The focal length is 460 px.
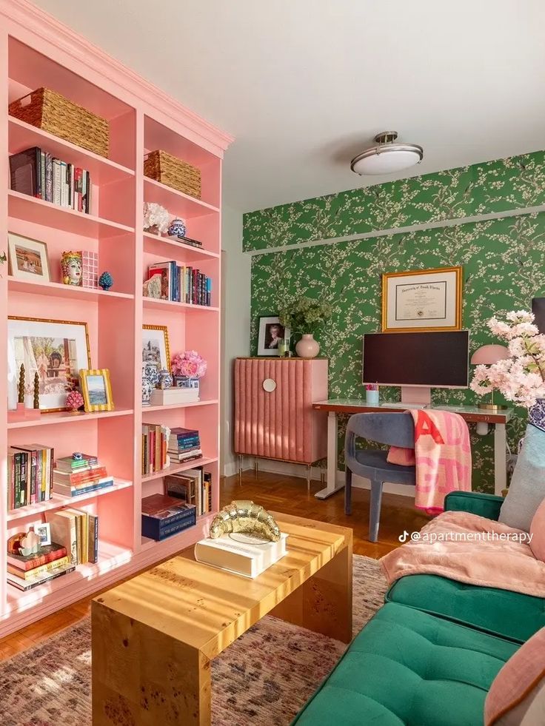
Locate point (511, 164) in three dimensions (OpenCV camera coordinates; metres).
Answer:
(1.74, -1.44, 3.33)

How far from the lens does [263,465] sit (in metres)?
4.63

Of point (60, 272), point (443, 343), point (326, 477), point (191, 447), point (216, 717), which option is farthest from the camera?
point (326, 477)

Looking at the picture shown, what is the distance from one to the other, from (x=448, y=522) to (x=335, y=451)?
2.00 m

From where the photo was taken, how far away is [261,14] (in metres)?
1.95

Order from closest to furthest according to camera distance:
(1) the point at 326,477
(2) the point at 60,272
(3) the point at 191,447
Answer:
(2) the point at 60,272 → (3) the point at 191,447 → (1) the point at 326,477

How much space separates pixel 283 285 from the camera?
452 cm

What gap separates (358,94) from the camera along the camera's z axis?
254 centimetres

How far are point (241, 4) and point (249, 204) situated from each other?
246 cm

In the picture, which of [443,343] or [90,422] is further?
[443,343]

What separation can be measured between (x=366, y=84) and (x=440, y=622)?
251 cm

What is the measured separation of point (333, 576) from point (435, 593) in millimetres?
540

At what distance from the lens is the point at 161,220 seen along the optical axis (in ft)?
9.04

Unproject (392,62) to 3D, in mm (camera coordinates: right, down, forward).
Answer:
(591, -1487, 2266)

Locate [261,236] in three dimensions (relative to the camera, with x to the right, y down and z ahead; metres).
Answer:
(-0.11, -1.24, 4.50)

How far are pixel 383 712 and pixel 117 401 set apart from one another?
202cm

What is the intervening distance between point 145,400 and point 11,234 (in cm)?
113

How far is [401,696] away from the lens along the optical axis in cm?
95

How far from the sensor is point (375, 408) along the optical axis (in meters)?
3.39

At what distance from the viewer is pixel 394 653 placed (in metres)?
1.07

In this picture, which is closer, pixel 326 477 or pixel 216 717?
pixel 216 717

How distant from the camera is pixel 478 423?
315 centimetres
